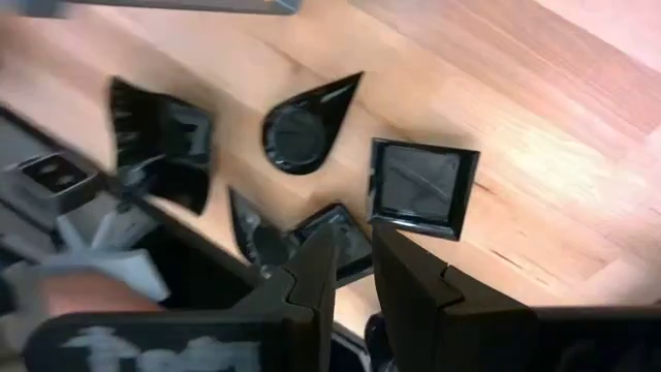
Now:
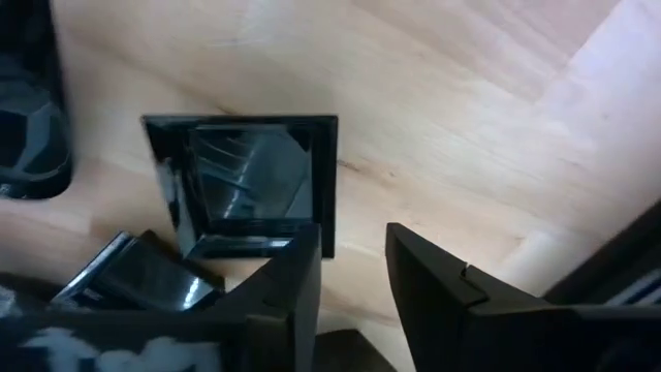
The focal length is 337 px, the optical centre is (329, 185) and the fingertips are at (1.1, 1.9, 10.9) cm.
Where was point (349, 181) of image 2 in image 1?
[477, 195]
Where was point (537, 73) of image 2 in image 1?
[620, 142]
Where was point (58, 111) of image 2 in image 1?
[324, 129]
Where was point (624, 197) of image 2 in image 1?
out of view
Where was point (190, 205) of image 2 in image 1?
[376, 194]
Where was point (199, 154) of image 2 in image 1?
[389, 163]
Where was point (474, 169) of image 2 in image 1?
[569, 201]
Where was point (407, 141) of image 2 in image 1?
[520, 174]
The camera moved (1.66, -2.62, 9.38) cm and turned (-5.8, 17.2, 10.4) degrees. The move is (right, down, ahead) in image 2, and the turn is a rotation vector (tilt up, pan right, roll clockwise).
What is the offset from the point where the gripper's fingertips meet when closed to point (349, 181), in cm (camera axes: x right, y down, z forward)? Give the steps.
Same point in image 1: (477, 195)
Lens distortion: small
Without the rotation = (477, 195) rotated by (5.8, -17.2, -10.4) degrees = (365, 145)
Disparity in y = 145 - 181 = -36 px
Pixels from centre = 145 - 185 = -40 px
Depth = (focal length * move down - pixels from centre * move ahead) / disparity = (337 * (-2.62) - (-40) * 9.38) / (-36) = (-882.94 - (-375.2)) / (-36) = -507.74 / (-36) = 14.1 cm
Right of the camera = (x - centre x) * depth / focal length = (349 - 329) * 14.1 / 337 = 0.8 cm
Down from the camera = (y - centre y) * depth / focal length = (181 - 185) * 14.1 / 337 = -0.2 cm
From the fingertips = (right, down, depth) - fingertips = (0.8, -0.2, 14.1) - (1.1, 1.9, 10.9) = (-0.3, -2.1, 3.2) cm
Would the fingertips close on that exact spot? no
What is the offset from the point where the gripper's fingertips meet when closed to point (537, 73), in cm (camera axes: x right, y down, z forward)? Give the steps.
Same point in image 1: (620, 142)
Lens distortion: small
Without the rotation = (620, 142) rotated by (5.8, -17.2, -10.4) degrees = (468, 81)
Disparity in x = 468 - 537 = -69 px
Pixels from centre = 468 - 329 = 139 px
Depth = (focal length * move right - pixels from centre * move ahead) / disparity = (337 * 1.66 - 139 * 9.38) / (-69) = (559.42 - 1303.82) / (-69) = -744.4 / (-69) = 10.8 cm
Right of the camera = (x - centre x) * depth / focal length = (537 - 329) * 10.8 / 337 = 6.7 cm
Down from the camera = (y - centre y) * depth / focal length = (73 - 185) * 10.8 / 337 = -3.6 cm
From the fingertips = (right, down, depth) - fingertips = (6.7, -3.6, 10.8) - (1.1, 1.9, 10.9) = (5.6, -5.5, -0.1) cm
Would the fingertips close on that exact spot? no
